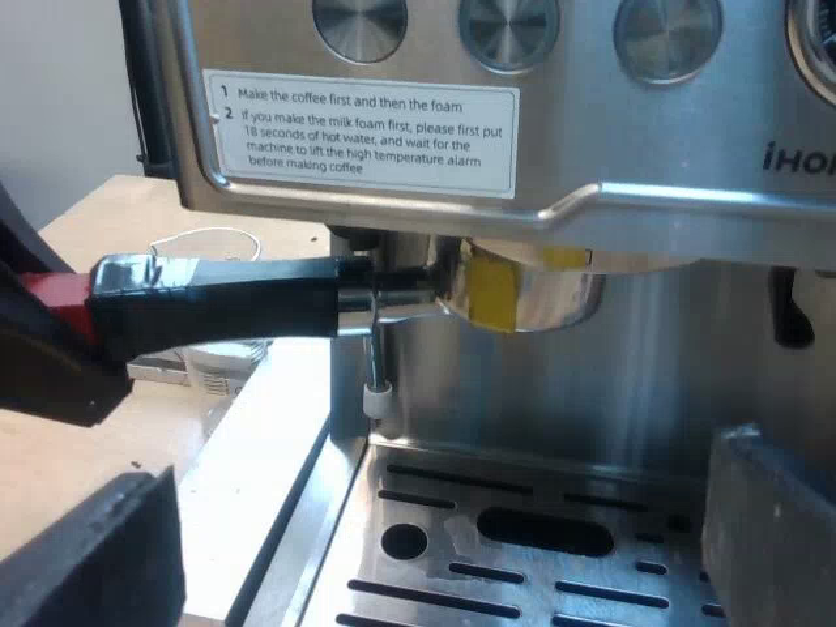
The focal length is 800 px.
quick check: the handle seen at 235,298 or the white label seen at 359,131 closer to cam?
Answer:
The white label
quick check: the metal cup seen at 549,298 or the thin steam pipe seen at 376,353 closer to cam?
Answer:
The metal cup
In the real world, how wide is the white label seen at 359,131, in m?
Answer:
0.025 m
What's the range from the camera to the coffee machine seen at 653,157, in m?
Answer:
0.169 m
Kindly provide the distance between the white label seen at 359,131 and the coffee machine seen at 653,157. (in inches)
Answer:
2.5 in
